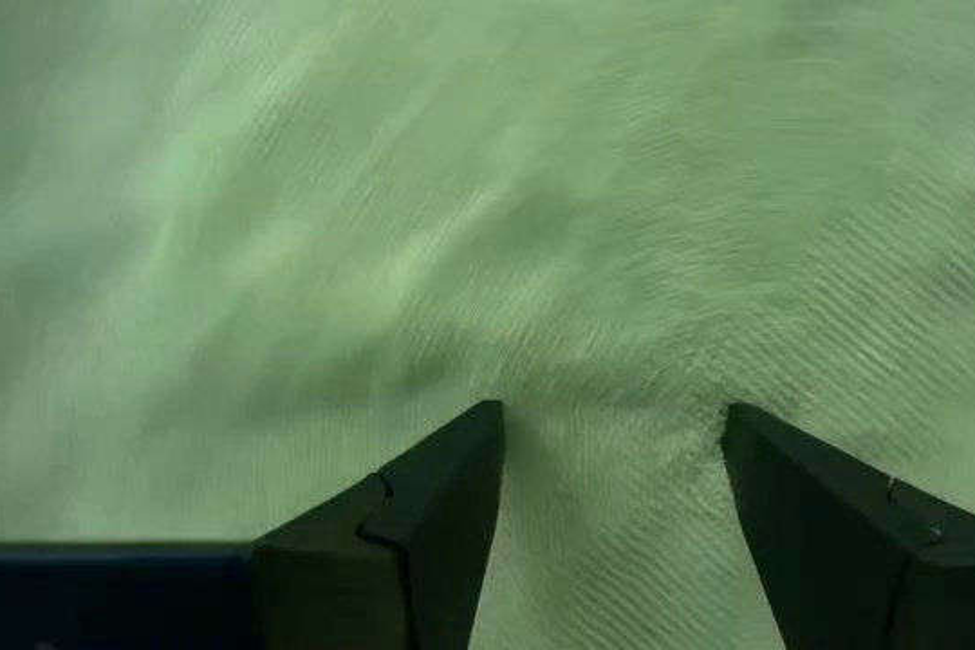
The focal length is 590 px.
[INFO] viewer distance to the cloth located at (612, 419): 4.0 in
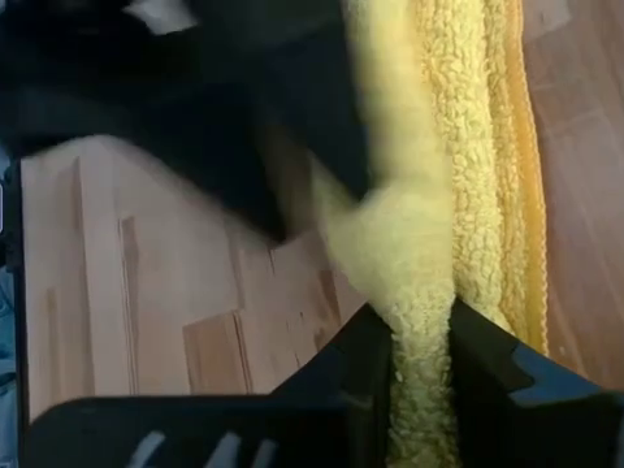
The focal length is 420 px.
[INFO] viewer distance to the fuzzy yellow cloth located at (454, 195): 4.0 in
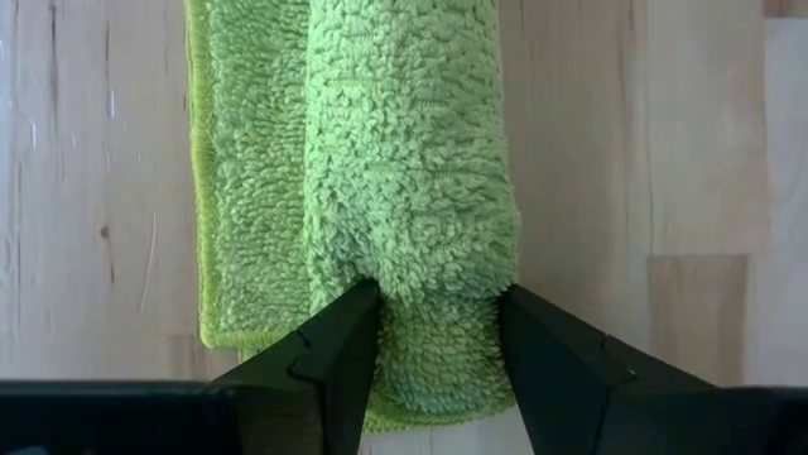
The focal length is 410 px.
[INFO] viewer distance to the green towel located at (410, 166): 3.5 in
